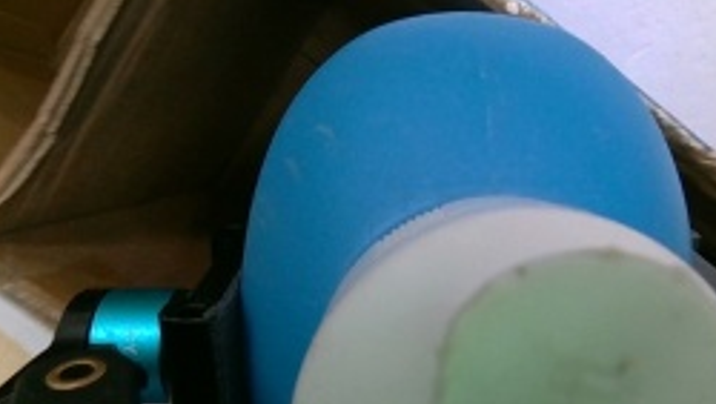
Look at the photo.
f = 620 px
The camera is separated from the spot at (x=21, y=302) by 12.0 cm.
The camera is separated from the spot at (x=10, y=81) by 22.2 cm.
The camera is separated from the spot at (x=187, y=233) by 20.6 cm.
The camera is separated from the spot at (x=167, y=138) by 18.2 cm.
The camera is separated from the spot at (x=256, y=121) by 27.0 cm.
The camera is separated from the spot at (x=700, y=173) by 10.8 cm.
